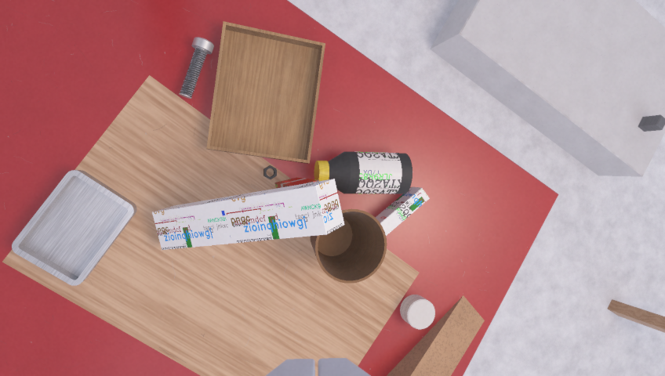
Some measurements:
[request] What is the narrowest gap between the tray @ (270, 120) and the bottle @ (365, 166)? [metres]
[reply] Approx. 0.008 meters.
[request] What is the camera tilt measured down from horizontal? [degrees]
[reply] Approx. 75°.
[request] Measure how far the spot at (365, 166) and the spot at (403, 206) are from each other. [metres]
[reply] Approx. 0.083 meters.
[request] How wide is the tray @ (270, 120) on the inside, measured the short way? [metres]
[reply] Approx. 0.121 meters.
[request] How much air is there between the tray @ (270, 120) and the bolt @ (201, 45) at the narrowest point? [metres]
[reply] Approx. 0.007 meters.
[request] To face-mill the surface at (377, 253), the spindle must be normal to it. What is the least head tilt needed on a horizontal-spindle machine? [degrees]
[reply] Approx. 9°.
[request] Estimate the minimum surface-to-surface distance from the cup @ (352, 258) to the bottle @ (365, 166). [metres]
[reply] Approx. 0.023 meters.
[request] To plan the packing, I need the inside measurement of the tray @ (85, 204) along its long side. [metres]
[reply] Approx. 0.099 meters.
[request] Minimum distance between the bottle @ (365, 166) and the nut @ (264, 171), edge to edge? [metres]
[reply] Approx. 0.049 meters.
